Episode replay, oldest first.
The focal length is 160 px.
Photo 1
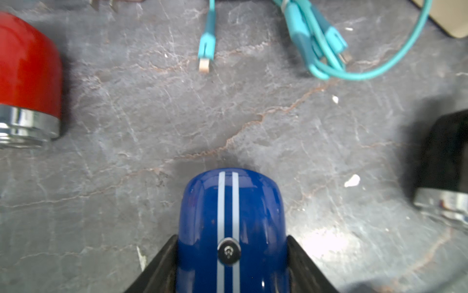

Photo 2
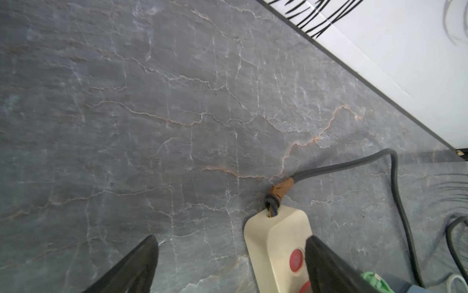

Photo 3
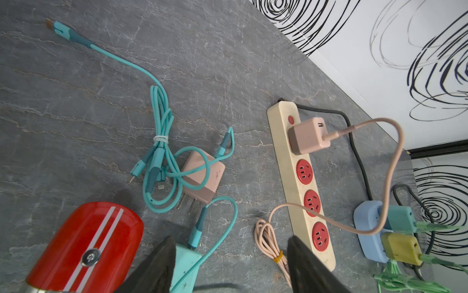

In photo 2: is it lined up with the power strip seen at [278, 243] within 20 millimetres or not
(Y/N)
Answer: N
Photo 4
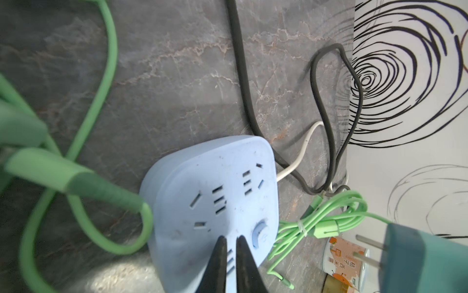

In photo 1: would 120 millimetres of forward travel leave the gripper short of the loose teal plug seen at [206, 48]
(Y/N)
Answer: N
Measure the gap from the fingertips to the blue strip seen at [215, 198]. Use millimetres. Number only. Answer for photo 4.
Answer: 26
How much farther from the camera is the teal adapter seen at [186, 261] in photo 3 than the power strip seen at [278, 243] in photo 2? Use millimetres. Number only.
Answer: 33
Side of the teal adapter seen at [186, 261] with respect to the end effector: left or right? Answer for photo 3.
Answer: left
